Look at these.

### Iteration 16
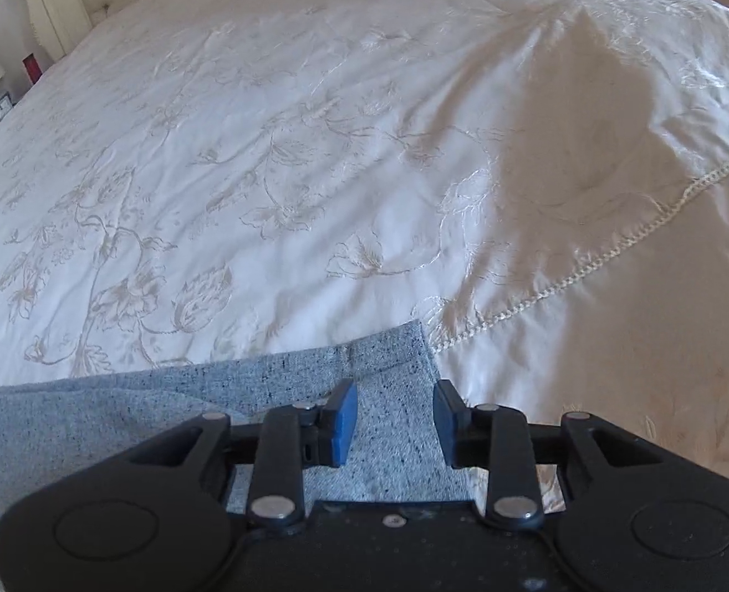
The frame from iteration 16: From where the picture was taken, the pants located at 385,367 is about 24.8cm away.

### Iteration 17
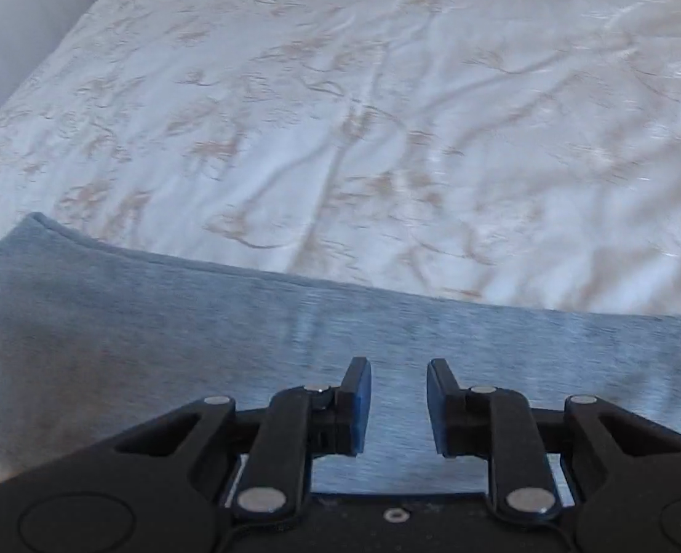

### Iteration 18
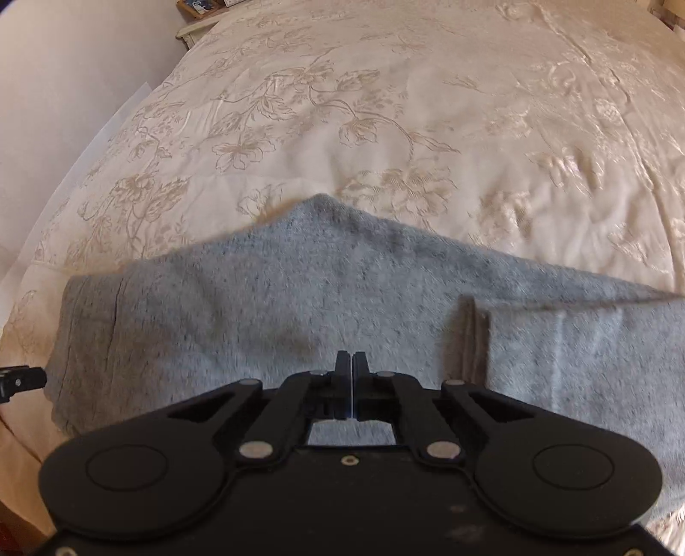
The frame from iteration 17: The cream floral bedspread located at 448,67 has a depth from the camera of 39.3cm.
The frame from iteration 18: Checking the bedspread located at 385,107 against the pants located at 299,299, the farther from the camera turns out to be the bedspread.
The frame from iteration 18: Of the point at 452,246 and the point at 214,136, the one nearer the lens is the point at 452,246.
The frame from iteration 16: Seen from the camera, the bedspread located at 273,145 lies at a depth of 41.8cm.
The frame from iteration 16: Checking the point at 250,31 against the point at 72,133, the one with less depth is the point at 72,133.
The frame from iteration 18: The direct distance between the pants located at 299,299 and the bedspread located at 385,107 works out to 23.7cm.
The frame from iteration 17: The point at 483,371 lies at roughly 23.9cm from the camera.
